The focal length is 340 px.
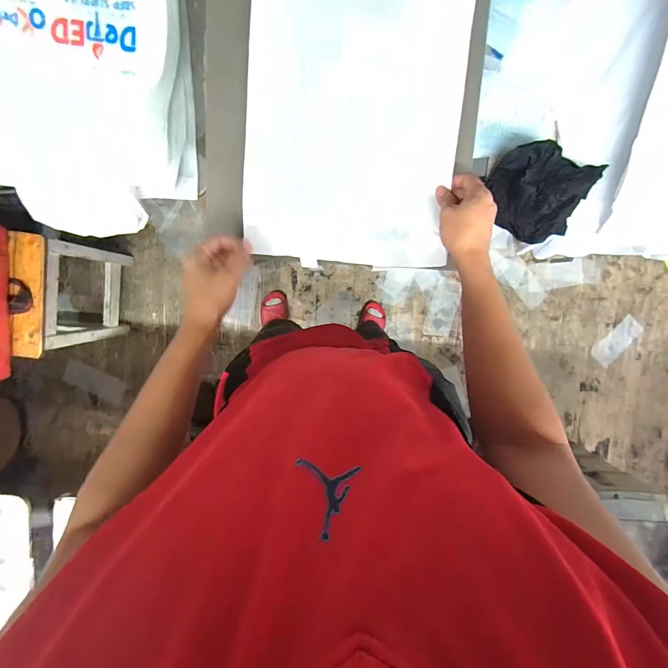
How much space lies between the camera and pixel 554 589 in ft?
0.547

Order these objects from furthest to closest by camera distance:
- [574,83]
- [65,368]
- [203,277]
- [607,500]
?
[65,368]
[607,500]
[574,83]
[203,277]

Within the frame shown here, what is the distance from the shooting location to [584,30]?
1.916 feet

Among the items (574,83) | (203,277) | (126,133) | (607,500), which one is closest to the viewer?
(203,277)

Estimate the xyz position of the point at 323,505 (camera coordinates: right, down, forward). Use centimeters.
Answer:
(-0.7, 10.8, 21.4)

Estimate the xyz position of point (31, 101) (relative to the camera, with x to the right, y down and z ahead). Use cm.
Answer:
(-45.9, -35.3, 51.5)

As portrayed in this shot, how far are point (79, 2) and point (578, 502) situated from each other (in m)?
0.851

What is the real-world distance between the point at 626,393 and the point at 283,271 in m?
1.586

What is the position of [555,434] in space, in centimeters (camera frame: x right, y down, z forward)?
(22.9, 10.4, 35.0)

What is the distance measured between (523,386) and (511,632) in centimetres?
28.0

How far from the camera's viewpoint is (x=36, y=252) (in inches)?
34.71

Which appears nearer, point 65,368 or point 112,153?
point 112,153

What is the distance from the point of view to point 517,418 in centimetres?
37.9

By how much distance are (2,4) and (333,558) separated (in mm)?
772

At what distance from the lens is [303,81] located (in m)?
0.490

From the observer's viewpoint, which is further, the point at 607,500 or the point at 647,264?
the point at 647,264

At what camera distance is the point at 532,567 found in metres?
0.175

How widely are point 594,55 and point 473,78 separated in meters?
0.313

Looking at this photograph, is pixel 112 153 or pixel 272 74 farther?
pixel 112 153

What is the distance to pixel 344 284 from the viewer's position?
138.0 centimetres

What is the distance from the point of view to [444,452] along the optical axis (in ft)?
0.823

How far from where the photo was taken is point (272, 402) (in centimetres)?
30.3

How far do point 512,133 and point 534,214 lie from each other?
15.1 centimetres
